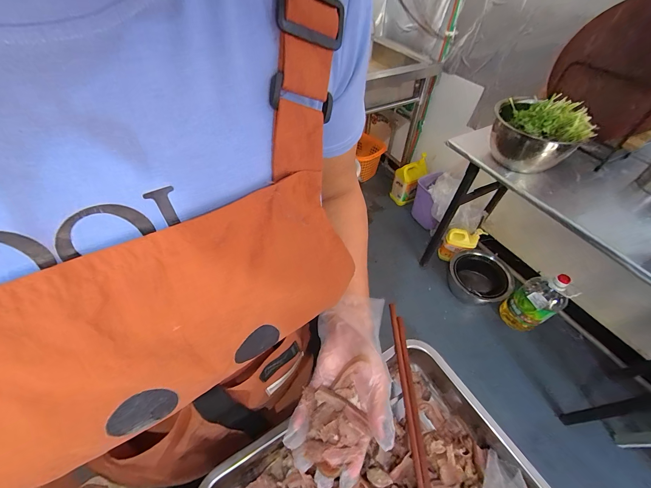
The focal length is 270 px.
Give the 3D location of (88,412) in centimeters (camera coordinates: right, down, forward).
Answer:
(-11.2, 8.0, 13.0)

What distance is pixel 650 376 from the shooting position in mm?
1187

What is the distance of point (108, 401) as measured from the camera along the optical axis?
13.4 centimetres

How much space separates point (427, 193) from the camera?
1.553 meters

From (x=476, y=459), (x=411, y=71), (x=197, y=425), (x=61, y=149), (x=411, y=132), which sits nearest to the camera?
(x=61, y=149)

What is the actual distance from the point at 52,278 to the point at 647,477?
1.766 meters

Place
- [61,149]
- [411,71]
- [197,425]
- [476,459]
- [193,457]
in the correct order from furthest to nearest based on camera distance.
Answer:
[411,71]
[193,457]
[476,459]
[197,425]
[61,149]

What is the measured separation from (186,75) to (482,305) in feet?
5.137

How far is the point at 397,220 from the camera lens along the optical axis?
177.7 centimetres

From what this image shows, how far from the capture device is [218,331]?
16.0 centimetres

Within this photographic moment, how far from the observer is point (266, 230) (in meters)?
0.163

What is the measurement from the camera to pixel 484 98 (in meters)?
1.313

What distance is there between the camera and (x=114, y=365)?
0.429 feet

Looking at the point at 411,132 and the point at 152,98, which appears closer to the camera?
the point at 152,98

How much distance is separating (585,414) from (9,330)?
1.688 m

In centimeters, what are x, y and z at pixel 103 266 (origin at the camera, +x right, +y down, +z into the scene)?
(-10.3, 1.0, 12.6)

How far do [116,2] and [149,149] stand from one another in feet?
0.187

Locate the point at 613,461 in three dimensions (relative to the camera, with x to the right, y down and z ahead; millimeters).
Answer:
(1080, 819, 1030)

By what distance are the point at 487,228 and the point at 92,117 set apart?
6.110 feet

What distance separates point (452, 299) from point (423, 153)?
2.822ft

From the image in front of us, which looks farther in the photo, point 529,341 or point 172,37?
point 529,341

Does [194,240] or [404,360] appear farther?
[404,360]

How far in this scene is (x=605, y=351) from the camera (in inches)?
50.83
